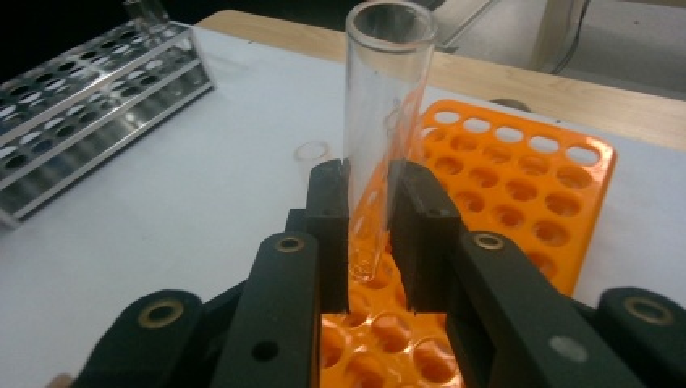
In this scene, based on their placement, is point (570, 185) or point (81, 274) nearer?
point (570, 185)

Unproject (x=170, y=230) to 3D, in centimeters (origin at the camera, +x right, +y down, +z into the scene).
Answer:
(-14.1, 3.0, 28.8)

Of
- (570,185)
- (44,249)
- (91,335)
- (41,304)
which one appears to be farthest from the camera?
(44,249)

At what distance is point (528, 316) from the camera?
0.176 ft

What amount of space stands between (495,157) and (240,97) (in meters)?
0.291

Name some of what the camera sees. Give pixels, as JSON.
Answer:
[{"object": "clear test tube", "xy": [381, 122]}]

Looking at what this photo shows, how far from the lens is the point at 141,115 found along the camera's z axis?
14.56 inches

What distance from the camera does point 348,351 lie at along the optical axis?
160 mm

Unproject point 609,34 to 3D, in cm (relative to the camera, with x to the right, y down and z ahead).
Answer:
(121.3, -72.4, 158.7)

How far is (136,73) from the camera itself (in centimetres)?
35.0

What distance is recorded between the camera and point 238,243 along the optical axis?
0.270 meters

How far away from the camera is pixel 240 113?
381 millimetres

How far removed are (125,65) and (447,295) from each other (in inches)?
14.74

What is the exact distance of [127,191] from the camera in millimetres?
326

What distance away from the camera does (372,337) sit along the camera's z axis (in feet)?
0.537

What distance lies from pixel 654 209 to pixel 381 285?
0.687 ft

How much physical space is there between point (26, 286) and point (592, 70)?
1.818m

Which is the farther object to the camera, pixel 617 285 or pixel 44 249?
pixel 44 249
